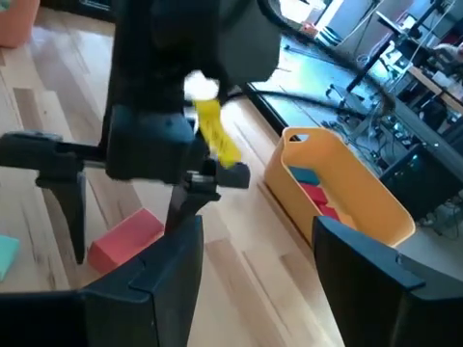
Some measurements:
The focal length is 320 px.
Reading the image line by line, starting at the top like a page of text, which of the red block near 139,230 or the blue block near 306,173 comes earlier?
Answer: The blue block.
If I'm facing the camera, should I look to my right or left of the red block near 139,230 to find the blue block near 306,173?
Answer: Left.
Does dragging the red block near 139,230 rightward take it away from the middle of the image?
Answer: No.
